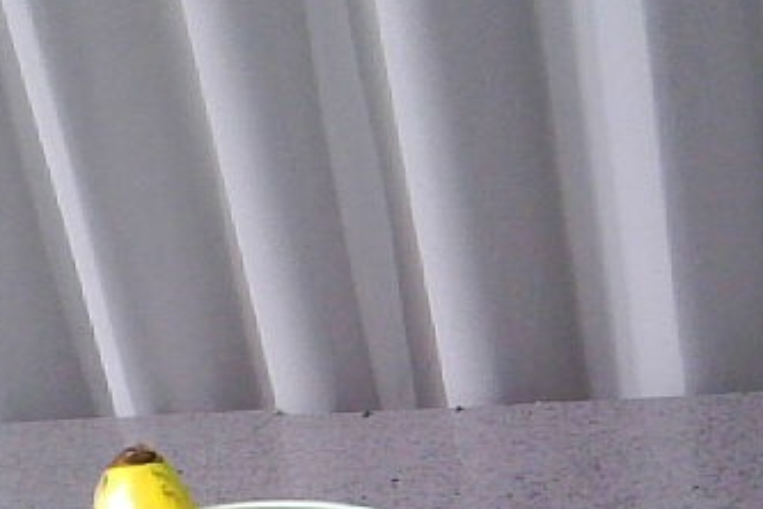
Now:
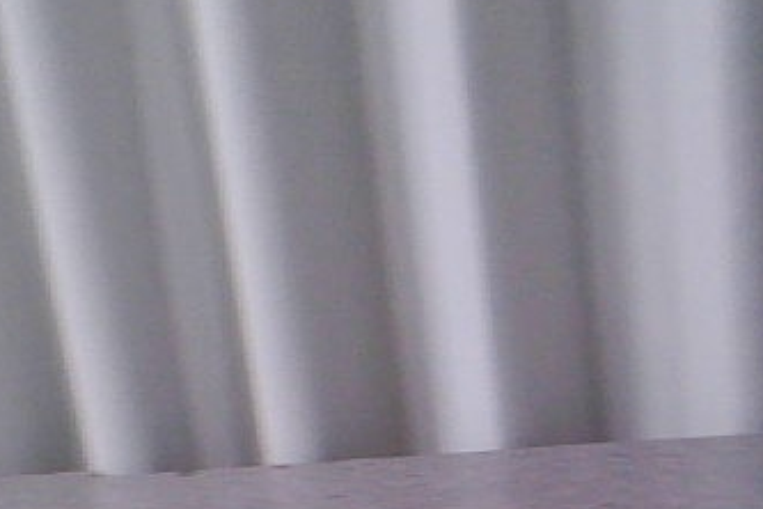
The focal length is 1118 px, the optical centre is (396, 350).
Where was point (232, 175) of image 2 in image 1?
[411, 119]
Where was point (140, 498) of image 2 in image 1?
[327, 440]
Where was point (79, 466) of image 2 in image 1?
[264, 404]
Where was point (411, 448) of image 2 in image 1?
[592, 391]
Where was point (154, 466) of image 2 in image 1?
[336, 406]
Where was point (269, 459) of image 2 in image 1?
[448, 401]
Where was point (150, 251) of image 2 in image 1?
[329, 196]
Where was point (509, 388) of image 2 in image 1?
[696, 333]
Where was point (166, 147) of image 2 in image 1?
[344, 92]
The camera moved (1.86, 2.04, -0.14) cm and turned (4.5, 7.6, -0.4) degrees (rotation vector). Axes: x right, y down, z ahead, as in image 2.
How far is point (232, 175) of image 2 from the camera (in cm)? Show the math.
Same point in image 1: (411, 119)
Lens distortion: small
Corrected for the turn = (411, 119) rotated by (-4.5, -7.6, 0.4) degrees = (264, 208)
Shift in y = 208 - 175 = 33 px
Pixels from centre = 208 - 350 = -142 px
Depth = (focal length * move down - pixels from centre * move ahead) / shift = (1118 * 2.04 - (-142) * (-0.14)) / 33 = (2280.72 - 19.88) / 33 = 2260.84 / 33 = 68.5 cm
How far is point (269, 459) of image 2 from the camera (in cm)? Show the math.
Same point in image 1: (448, 401)
Lens distortion: small
Corrected for the turn = (448, 401) rotated by (-4.5, -7.6, 0.4) degrees = (299, 490)
Shift in y = 490 - 459 = 31 px
Pixels from centre = 490 - 350 = 140 px
Depth = (focal length * move down - pixels from centre * move ahead) / shift = (1118 * 2.04 - 140 * (-0.14)) / 31 = (2280.72 - (-19.6)) / 31 = 2300.32 / 31 = 74.2 cm
